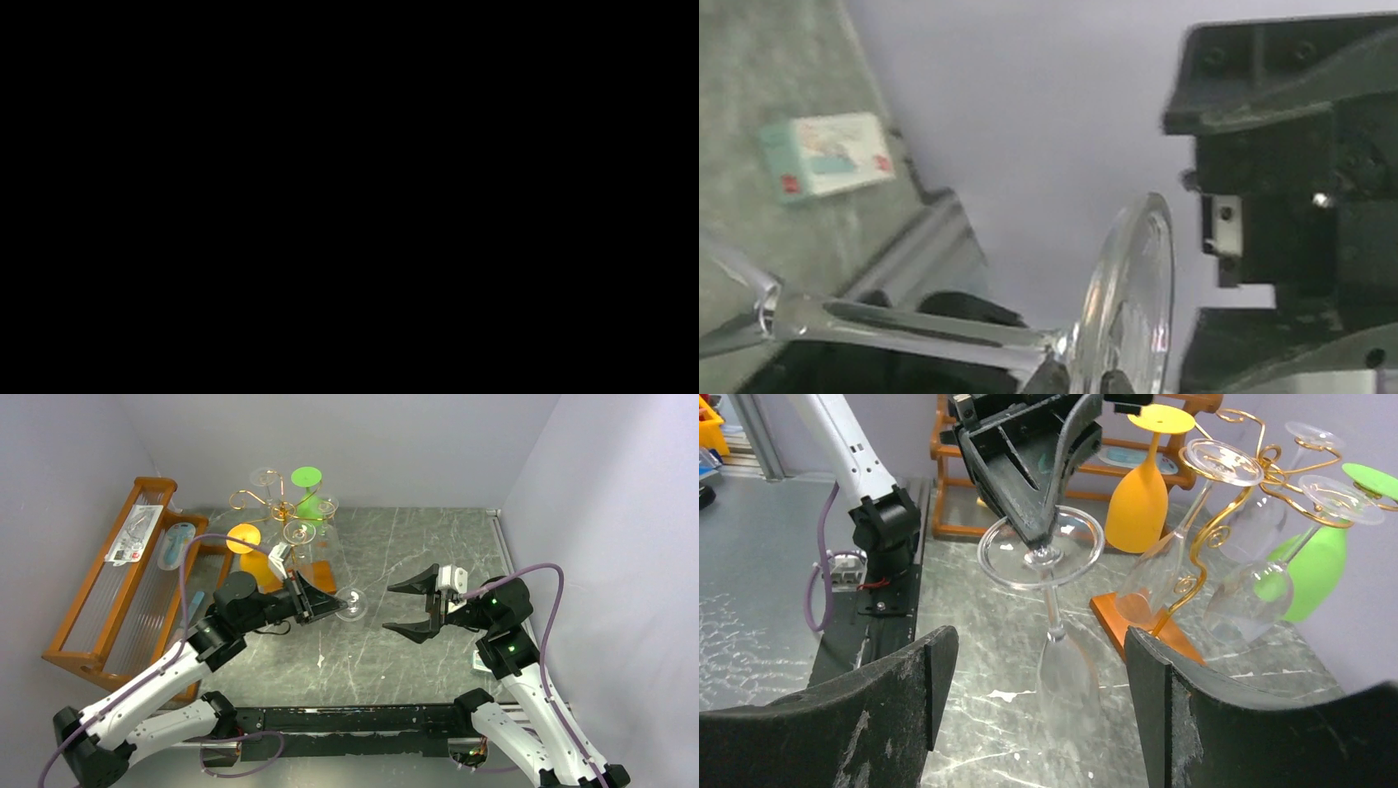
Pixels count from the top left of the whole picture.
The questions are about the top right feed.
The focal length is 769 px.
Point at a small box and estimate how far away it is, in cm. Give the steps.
Position in the image: (829, 151)
Endpoints: (820, 116), (835, 195)
Span in pixels = √((835 − 820)² + (195 − 116)²) = 80 px
Real span ≈ 5.8 cm
Depth = focal length × real span / span in pixels = 769 × 5.8 / 80 = 55.8 cm
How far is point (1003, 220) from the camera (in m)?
0.798
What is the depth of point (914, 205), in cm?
73.1
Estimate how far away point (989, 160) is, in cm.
76.7
